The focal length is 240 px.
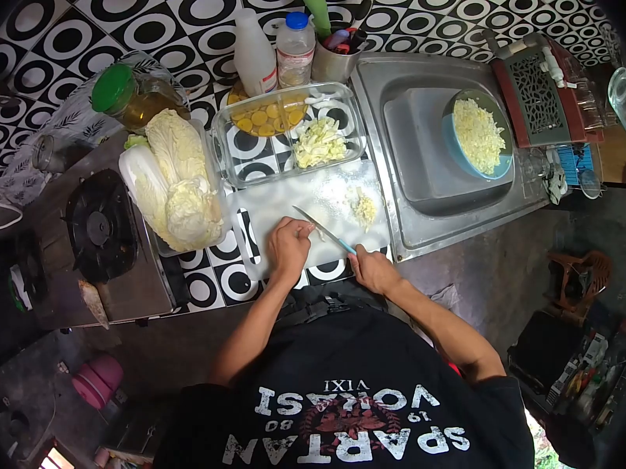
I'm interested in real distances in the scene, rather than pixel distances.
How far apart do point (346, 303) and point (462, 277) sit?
58.45 inches

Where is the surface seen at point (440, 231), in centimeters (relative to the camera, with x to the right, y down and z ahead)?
(31.3, -0.8, 53.1)

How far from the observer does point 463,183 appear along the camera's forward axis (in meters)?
0.492

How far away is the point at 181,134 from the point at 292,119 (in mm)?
239

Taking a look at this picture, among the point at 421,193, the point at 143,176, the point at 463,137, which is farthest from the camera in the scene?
the point at 421,193

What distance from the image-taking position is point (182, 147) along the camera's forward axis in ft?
1.095

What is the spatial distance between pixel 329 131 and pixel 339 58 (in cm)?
15.7

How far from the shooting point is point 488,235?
56.80 inches

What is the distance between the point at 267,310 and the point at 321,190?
26.5cm

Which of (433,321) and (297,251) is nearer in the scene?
(433,321)

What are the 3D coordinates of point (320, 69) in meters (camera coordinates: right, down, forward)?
(0.017, -0.323, 0.393)

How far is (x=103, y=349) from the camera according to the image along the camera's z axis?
1227 mm

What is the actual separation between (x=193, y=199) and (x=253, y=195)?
0.171 meters

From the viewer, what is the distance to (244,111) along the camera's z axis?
45.0cm

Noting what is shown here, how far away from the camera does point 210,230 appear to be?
351 millimetres

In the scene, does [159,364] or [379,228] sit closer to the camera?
[379,228]

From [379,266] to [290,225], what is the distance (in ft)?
0.625

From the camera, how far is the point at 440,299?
143.6 centimetres

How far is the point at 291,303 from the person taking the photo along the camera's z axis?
1.519ft

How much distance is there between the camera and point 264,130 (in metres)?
0.462

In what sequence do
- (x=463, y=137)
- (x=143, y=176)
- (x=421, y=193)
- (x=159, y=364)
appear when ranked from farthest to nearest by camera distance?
(x=159, y=364) > (x=421, y=193) > (x=463, y=137) > (x=143, y=176)

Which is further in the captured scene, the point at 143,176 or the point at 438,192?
the point at 438,192

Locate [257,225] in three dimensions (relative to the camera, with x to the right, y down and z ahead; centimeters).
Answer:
(-11.7, -2.0, 50.0)
